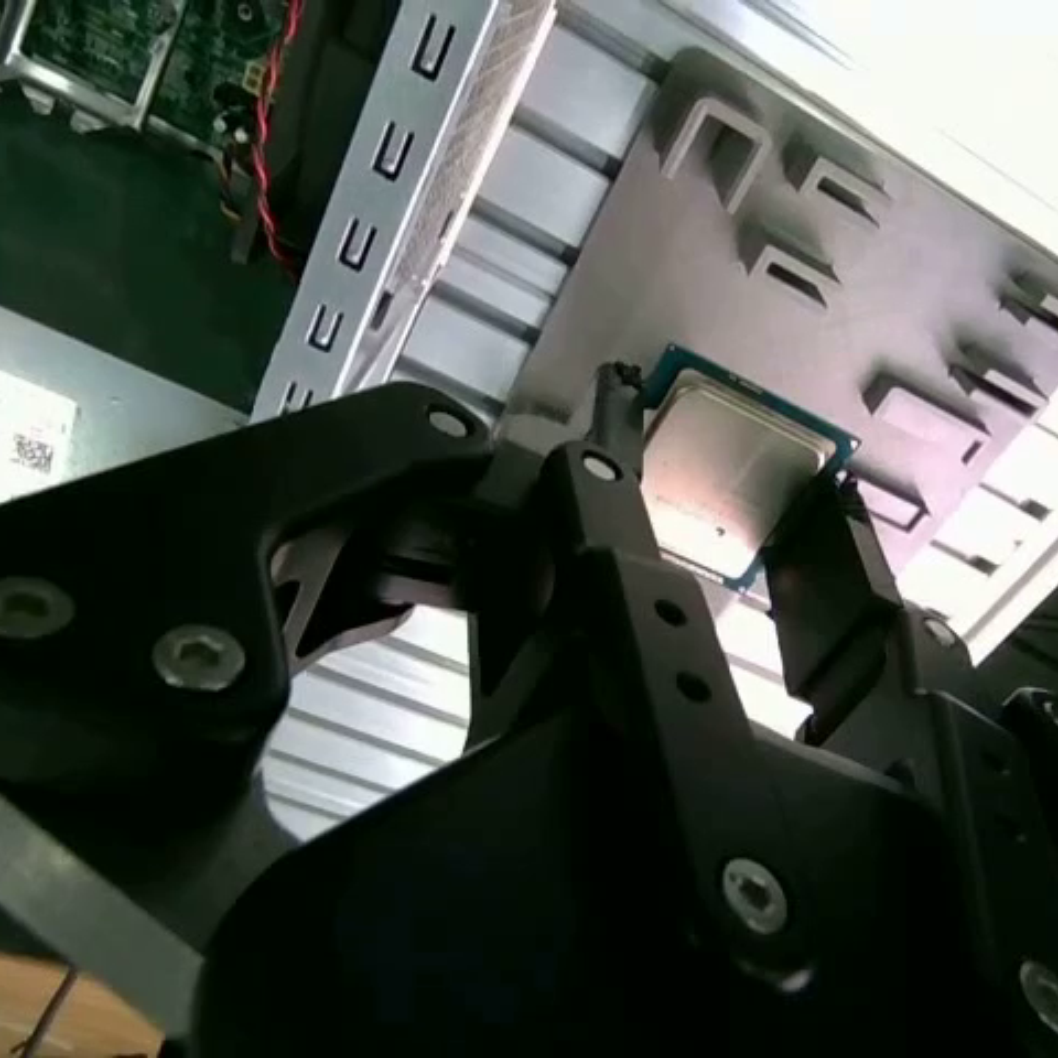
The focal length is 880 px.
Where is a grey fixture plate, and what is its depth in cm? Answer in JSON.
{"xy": [763, 241], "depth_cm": 34.4}
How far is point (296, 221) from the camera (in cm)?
19.7
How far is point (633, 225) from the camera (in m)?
0.35
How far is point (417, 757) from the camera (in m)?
0.53
